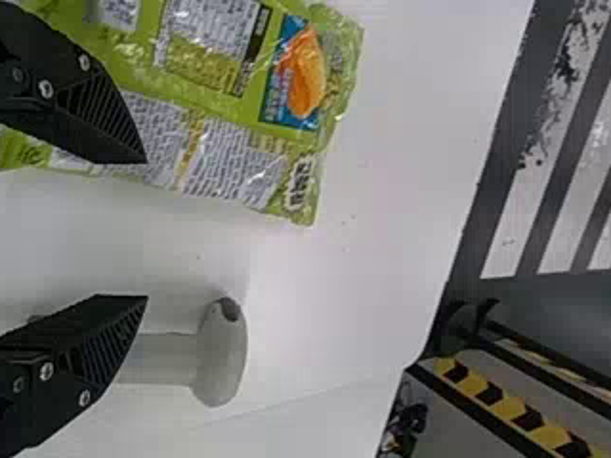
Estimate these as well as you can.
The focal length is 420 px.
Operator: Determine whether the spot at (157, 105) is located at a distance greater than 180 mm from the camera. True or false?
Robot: True
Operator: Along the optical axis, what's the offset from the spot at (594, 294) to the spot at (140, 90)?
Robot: About -3564 mm
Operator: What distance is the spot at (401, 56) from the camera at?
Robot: About 402 mm
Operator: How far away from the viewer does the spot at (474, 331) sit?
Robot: About 2399 mm
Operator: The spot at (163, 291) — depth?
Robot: About 322 mm
